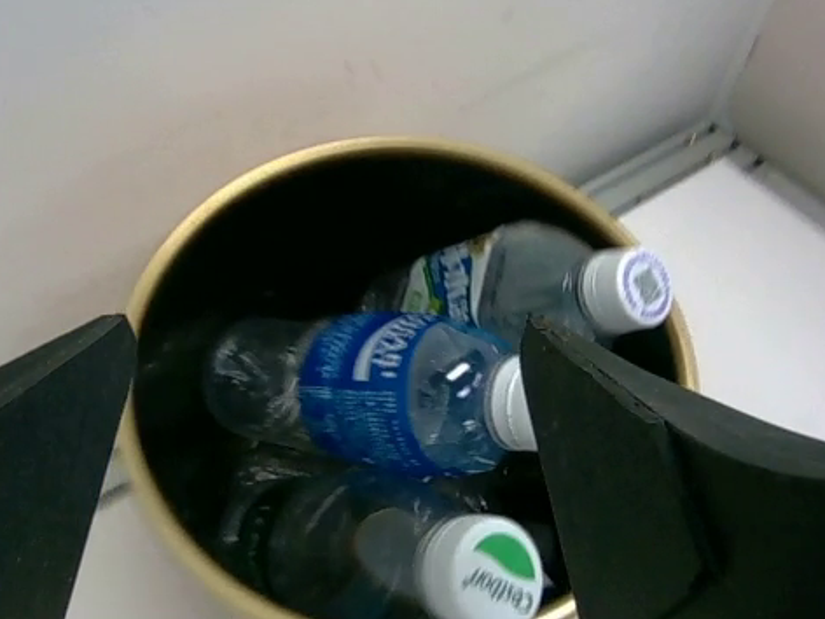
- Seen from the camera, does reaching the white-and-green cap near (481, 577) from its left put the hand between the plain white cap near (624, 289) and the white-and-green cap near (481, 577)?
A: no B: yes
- A
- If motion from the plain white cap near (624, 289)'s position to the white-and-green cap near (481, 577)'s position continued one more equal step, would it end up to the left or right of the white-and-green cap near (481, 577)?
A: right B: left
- B
